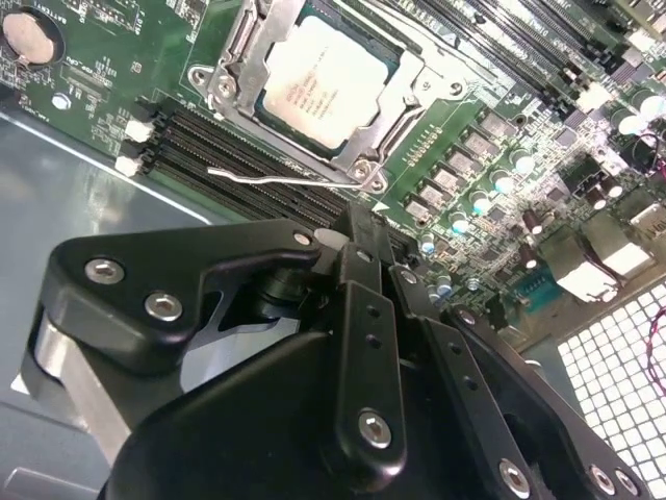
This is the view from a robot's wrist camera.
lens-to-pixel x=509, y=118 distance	179 millimetres
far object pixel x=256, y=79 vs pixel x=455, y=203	pixel x=455, y=203
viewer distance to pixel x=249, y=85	174 millimetres
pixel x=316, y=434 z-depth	66 millimetres
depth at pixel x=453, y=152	185 millimetres
